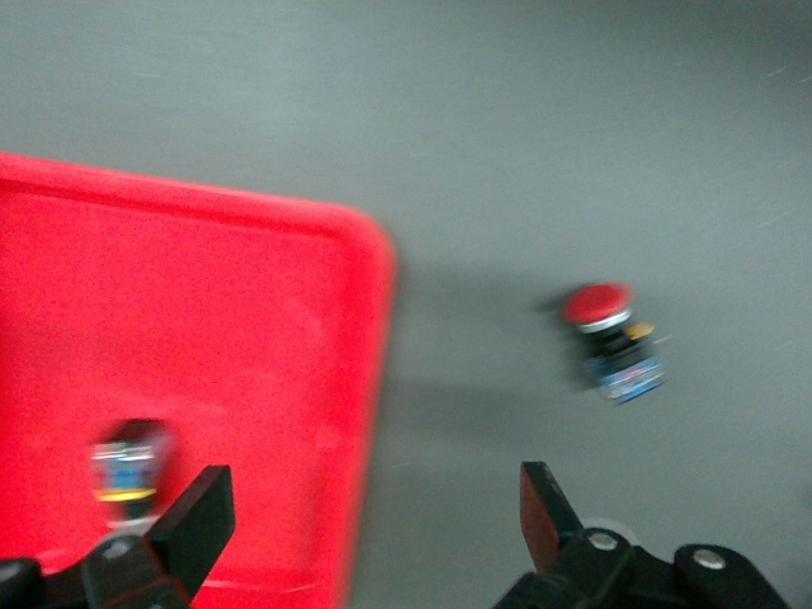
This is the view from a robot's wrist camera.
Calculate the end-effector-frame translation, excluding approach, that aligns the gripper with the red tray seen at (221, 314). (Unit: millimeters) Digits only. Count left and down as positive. (115, -45)
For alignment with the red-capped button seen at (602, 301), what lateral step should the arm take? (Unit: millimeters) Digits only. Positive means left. -131
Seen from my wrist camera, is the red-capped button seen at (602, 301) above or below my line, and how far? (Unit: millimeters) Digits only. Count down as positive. -55
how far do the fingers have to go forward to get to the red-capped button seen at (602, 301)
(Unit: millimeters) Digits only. 151
